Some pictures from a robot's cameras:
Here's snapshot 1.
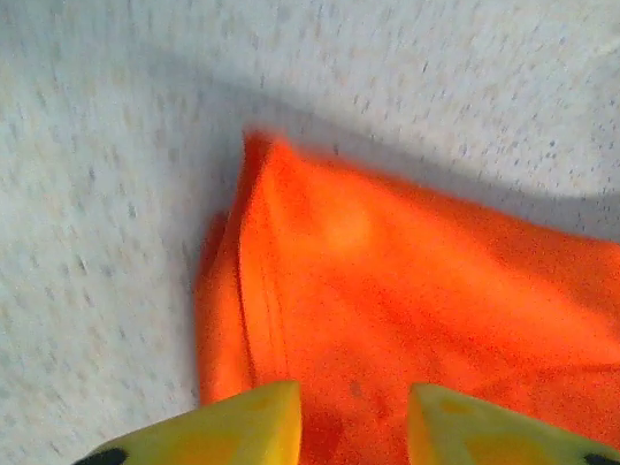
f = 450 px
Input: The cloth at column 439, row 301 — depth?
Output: 9.8 in.
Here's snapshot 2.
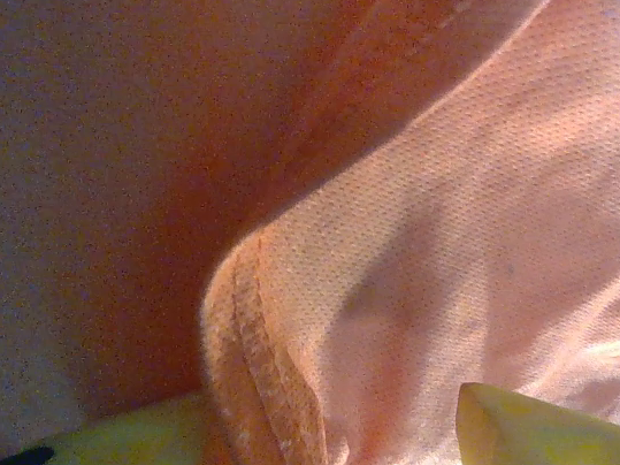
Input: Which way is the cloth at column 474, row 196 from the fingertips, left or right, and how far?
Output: Right by 1.0 in.
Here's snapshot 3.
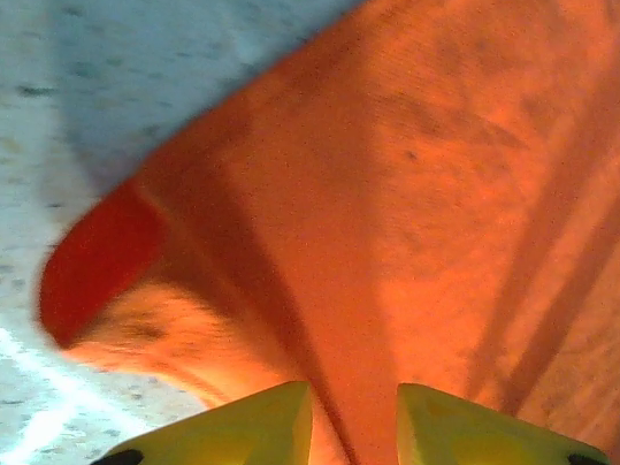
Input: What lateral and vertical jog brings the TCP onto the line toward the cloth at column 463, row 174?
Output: Right by 1.7 in, then up by 0.5 in.
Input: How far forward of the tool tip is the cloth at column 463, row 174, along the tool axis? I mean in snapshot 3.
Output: 4.4 in.
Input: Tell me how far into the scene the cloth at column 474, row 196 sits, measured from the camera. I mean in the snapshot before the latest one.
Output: 3.7 in.
